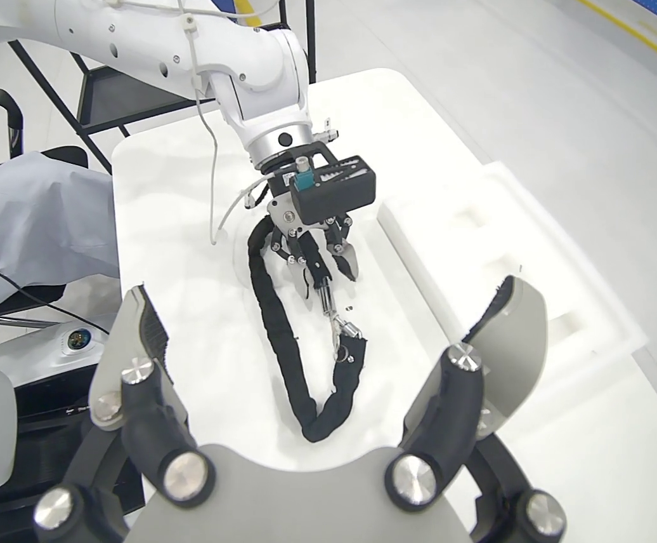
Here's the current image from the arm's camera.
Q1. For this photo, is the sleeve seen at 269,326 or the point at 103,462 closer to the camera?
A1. The point at 103,462 is closest.

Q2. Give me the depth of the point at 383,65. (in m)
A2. The camera is 1.641 meters from the point at 383,65.

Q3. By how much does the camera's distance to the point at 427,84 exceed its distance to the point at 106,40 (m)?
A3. 1.313 meters, approximately.

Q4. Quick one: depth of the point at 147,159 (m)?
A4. Estimated at 0.518 meters.

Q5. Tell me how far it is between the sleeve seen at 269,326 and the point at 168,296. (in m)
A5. Around 0.156 meters, point to point.

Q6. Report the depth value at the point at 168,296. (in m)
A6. It's about 0.410 meters away.

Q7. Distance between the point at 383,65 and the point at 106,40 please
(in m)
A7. 1.748 meters or so.

